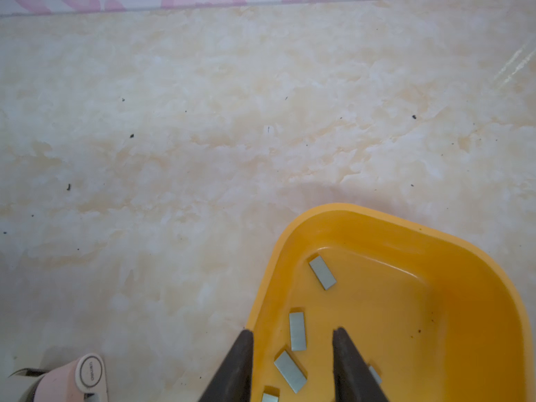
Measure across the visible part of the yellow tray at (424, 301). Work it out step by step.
True size ≈ 17.0 cm
Edge pixels: (251, 310), (525, 310)
Size in the image = 525 − 251 = 274 px
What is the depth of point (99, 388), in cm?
18.3
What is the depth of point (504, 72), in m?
0.296
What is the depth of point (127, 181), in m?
0.252
